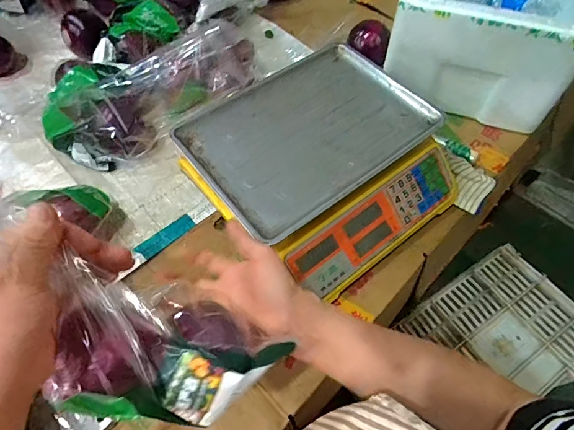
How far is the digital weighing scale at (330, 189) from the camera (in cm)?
54.7
